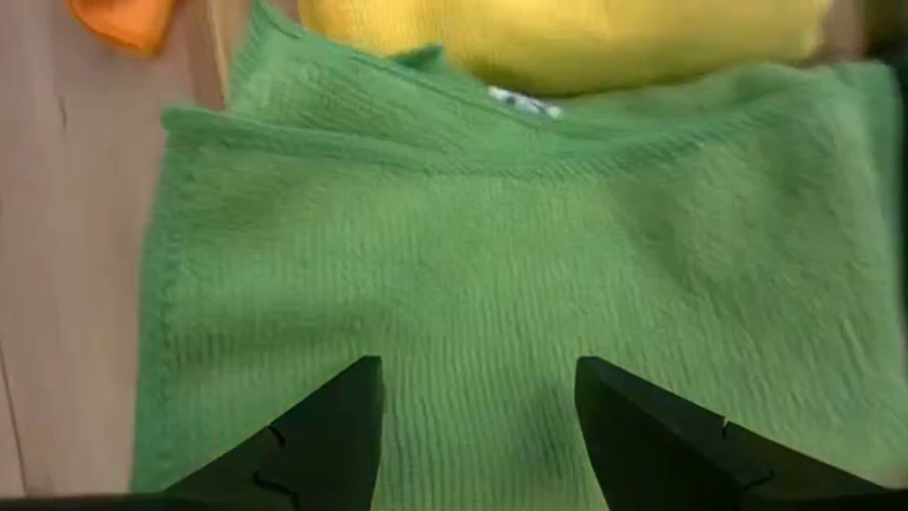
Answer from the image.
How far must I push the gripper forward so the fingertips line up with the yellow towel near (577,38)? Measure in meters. 0.073 m from the fingertips.
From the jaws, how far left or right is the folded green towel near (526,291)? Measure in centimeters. From here, 1.2 cm to the right.
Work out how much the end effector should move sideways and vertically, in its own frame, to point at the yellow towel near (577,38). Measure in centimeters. Shift 2.8 cm to the right and 7.1 cm up.
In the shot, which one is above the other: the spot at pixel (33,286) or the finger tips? In the shot, the spot at pixel (33,286) is above the finger tips.
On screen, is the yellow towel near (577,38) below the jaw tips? No.
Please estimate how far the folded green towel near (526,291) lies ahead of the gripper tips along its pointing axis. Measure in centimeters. Around 3.8 cm forward.
